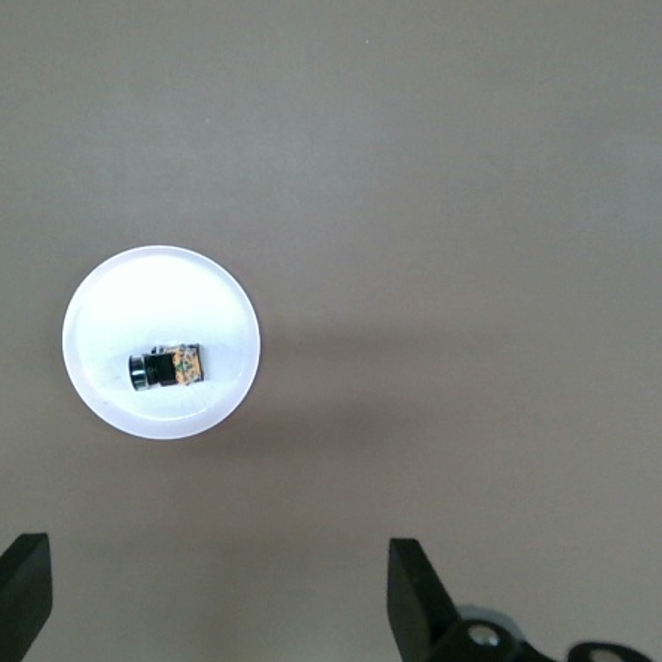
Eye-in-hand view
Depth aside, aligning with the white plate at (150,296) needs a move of 91 mm to the left and 59 mm up.
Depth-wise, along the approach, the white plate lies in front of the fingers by 392 mm.
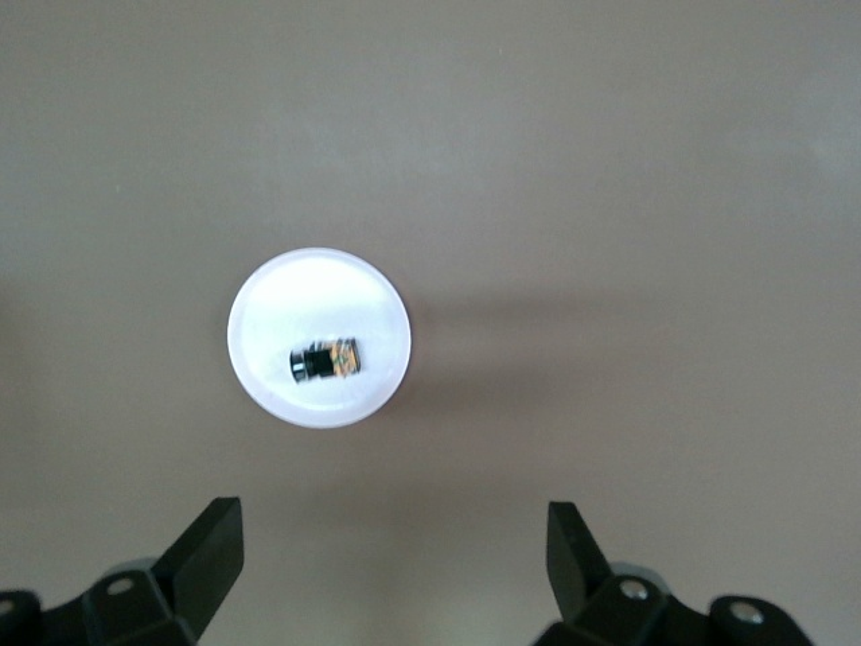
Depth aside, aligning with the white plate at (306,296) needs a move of 116 mm to the left and 46 mm up.
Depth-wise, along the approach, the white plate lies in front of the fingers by 376 mm.
